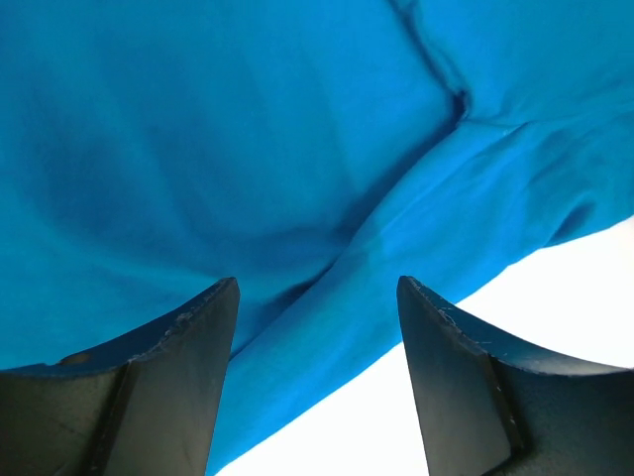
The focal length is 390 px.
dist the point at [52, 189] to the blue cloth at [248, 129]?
I get 7.7 cm.
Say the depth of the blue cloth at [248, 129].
15.1 cm, roughly.
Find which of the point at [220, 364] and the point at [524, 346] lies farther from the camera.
The point at [220, 364], it's more distant.
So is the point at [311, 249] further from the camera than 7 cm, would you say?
yes
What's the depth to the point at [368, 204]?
Around 17.2 cm.
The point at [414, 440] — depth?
Approximately 22.0 cm.
